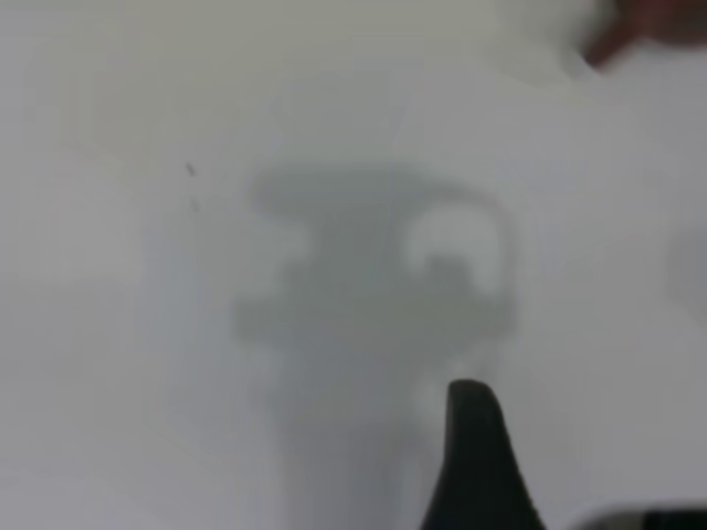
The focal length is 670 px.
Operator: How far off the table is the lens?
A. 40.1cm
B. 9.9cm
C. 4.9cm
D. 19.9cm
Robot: A
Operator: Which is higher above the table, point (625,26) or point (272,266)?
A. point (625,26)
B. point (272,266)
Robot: A
